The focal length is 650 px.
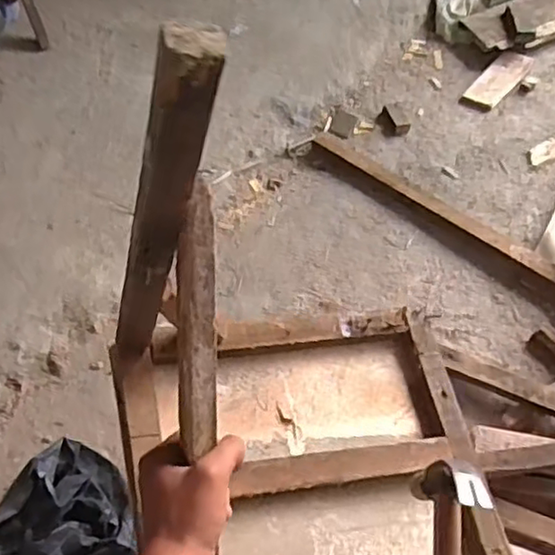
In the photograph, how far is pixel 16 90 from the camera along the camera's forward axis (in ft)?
4.113

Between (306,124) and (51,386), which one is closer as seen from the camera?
(51,386)

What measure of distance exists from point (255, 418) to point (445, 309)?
448 mm

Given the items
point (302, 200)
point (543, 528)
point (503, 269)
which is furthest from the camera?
point (302, 200)

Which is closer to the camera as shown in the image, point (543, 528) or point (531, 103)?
point (543, 528)

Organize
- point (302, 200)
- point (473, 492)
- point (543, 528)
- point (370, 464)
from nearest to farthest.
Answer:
point (473, 492) < point (370, 464) < point (543, 528) < point (302, 200)

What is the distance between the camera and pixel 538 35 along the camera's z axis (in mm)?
1300

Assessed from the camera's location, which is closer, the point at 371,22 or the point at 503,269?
the point at 503,269

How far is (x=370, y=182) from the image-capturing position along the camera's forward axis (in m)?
1.124

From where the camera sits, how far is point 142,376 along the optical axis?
586 millimetres

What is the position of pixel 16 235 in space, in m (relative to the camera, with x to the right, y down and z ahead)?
(-0.414, -0.067, 1.026)

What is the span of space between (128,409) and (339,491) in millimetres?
212

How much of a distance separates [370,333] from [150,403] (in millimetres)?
247

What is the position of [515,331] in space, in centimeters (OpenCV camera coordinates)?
(34.3, 7.8, 94.9)

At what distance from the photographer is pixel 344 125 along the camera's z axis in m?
1.204

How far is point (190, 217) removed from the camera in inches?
16.62

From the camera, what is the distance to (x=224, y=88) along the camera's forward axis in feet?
3.942

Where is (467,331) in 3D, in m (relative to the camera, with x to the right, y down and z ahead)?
(0.274, 0.078, 0.945)

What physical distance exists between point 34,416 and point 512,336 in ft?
2.233

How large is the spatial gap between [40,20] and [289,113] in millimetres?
575

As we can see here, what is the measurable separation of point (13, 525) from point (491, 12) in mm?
1243

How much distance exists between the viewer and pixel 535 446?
800mm

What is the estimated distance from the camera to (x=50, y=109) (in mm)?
1216
